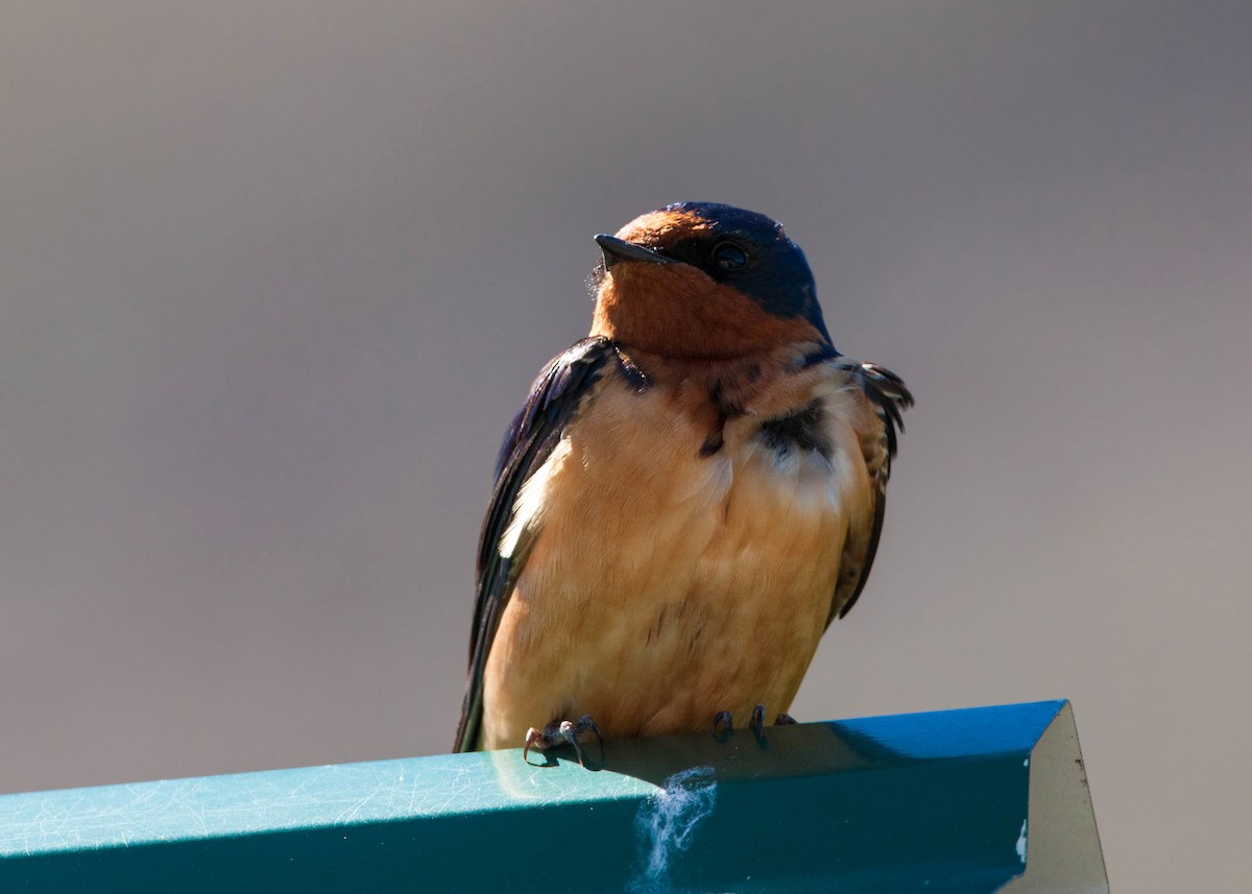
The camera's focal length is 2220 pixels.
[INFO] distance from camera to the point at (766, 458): 31.7 cm
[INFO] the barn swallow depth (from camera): 31.2 cm
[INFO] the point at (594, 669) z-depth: 32.3 cm
